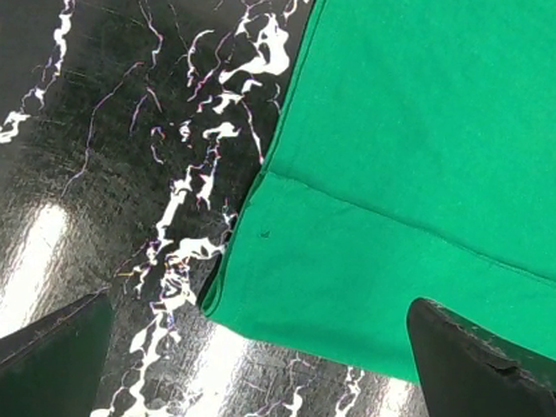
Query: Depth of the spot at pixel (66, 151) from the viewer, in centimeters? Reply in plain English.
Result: The depth of the spot at pixel (66, 151) is 31.4 cm.
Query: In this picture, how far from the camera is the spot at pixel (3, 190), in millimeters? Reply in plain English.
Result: The spot at pixel (3, 190) sits 303 mm from the camera.
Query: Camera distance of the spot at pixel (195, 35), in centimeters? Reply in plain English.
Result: The distance from the camera to the spot at pixel (195, 35) is 33.8 cm.
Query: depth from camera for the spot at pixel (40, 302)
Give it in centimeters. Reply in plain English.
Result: The spot at pixel (40, 302) has a depth from the camera of 30.5 cm.
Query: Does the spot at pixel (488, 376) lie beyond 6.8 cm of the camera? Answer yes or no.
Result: Yes.
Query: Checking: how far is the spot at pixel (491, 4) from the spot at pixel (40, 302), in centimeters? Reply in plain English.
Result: The actual distance between the spot at pixel (491, 4) and the spot at pixel (40, 302) is close to 37.5 cm.
